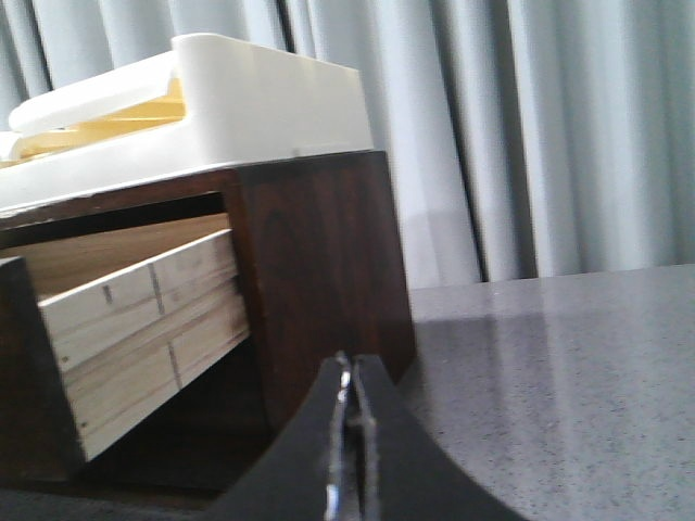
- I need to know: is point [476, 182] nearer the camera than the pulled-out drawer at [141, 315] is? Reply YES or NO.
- NO
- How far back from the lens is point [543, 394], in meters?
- around 0.415m
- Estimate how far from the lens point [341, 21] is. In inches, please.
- around 30.7in
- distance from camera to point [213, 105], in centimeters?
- around 29.3cm
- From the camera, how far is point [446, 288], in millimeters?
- around 779mm
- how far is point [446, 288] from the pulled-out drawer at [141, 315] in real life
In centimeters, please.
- around 60.0cm
